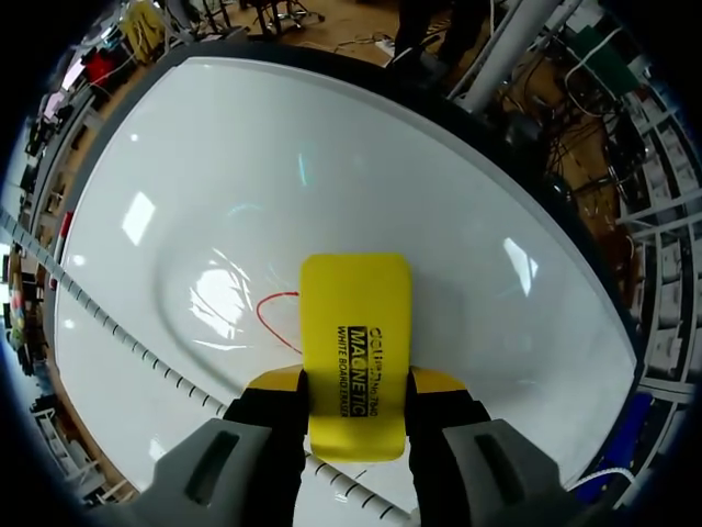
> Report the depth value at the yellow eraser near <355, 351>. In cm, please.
Approximately 8.9 centimetres.
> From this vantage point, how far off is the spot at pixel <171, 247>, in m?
That's 0.124 metres.
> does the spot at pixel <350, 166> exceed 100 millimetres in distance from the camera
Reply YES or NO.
YES
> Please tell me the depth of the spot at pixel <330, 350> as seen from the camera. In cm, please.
8.9 centimetres or so.
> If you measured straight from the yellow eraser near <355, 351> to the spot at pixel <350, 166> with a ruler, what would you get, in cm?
It comes to 10.7 centimetres.
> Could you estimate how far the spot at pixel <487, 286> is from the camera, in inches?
5.1 inches, roughly.
